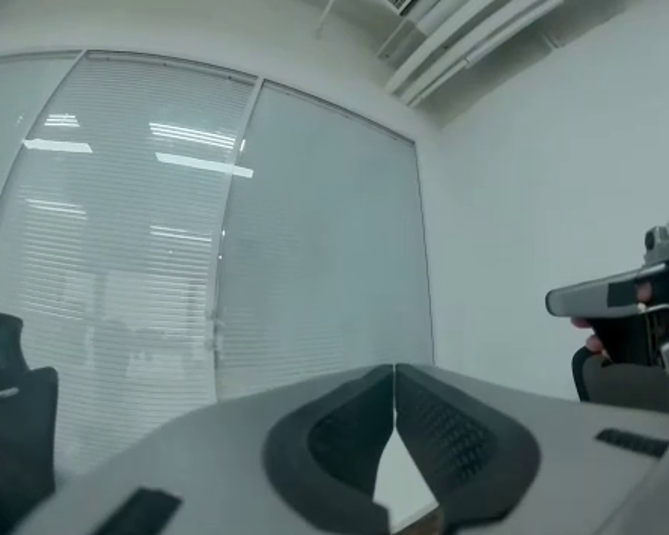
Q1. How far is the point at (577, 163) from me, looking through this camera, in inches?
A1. Roughly 25.7 in

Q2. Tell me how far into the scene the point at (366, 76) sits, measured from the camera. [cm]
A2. Roughly 145.4 cm

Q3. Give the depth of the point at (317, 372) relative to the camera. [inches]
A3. Roughly 35.2 in

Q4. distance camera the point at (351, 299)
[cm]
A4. Roughly 102.7 cm

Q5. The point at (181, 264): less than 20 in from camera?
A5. No

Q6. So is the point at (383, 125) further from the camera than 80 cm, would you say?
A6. Yes

